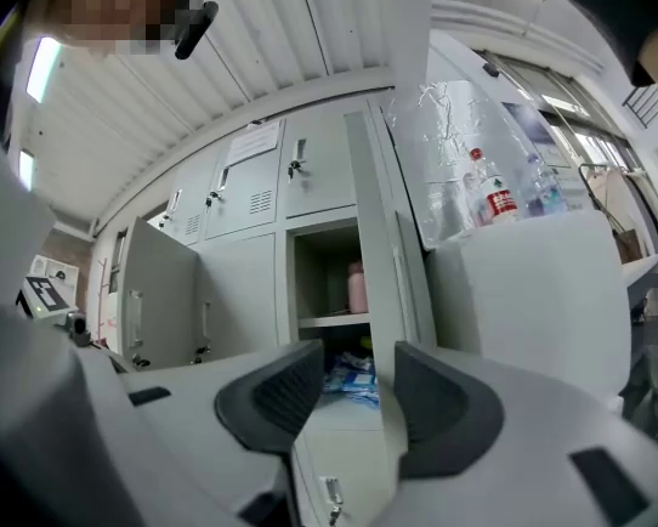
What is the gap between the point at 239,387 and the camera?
53 mm

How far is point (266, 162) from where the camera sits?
522 mm

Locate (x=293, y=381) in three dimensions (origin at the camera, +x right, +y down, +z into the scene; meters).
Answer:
(-0.018, 0.057, 0.080)

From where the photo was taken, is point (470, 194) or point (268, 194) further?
point (268, 194)

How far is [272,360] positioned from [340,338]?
630 millimetres

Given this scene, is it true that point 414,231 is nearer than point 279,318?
Yes

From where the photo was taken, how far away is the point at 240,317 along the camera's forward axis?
0.424 meters

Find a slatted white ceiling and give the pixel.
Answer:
(264,34)

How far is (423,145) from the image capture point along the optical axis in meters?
0.438

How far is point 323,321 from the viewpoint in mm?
414

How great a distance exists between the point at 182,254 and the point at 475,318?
0.700 m

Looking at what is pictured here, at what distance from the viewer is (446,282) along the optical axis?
0.325m

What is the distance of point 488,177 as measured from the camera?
305 mm

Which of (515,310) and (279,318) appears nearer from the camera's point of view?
(515,310)

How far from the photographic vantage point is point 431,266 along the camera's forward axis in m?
0.367

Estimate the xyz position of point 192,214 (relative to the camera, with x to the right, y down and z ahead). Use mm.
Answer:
(-491, -168, 576)

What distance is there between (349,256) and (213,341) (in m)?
0.504

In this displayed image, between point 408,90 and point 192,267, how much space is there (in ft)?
3.238
